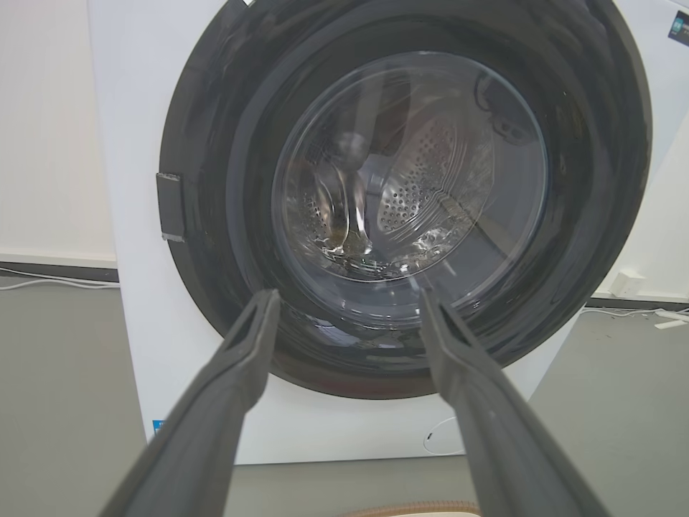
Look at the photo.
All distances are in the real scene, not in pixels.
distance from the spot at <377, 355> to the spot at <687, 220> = 100.9 cm
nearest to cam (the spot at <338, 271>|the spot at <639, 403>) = the spot at <338, 271>
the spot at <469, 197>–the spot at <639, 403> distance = 72.3 cm
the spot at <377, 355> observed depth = 41.1 cm
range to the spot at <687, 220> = 86.9 cm
